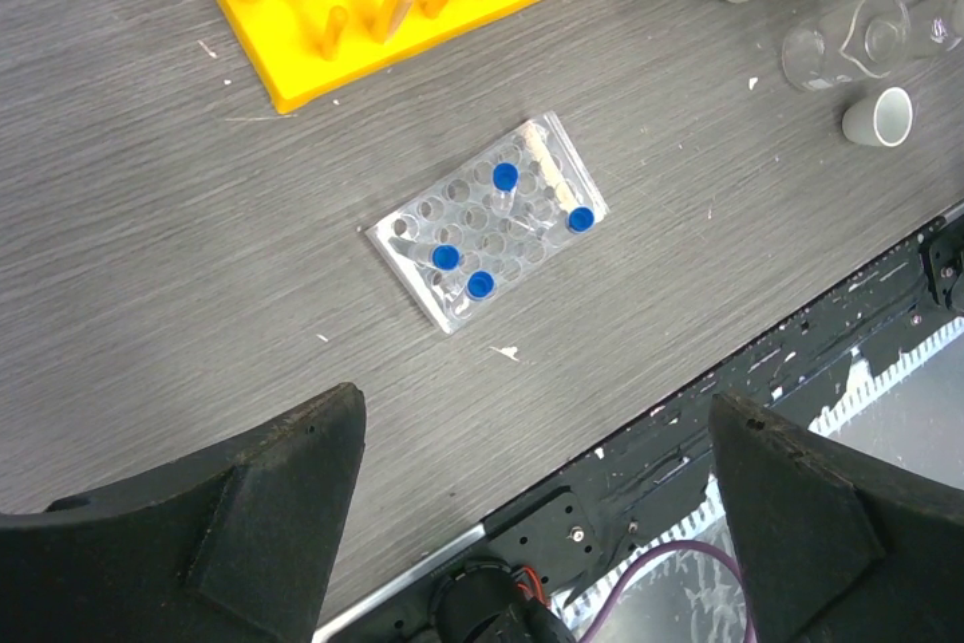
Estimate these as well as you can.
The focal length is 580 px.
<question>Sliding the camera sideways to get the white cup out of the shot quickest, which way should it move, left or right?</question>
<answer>left</answer>
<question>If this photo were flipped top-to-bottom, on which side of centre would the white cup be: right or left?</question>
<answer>right</answer>
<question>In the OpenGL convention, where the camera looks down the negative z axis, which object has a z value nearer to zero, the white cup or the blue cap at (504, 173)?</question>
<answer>the blue cap</answer>
